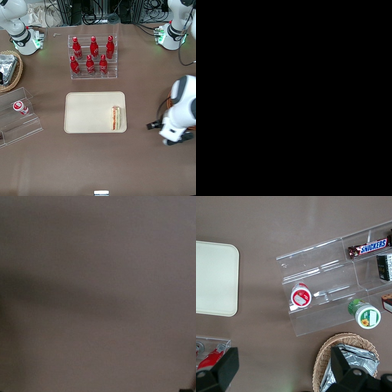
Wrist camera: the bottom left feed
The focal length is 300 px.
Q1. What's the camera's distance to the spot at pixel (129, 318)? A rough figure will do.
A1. 36 cm

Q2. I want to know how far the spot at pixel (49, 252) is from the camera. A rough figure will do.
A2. 34 cm

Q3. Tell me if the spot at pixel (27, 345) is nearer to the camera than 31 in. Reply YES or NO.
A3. YES

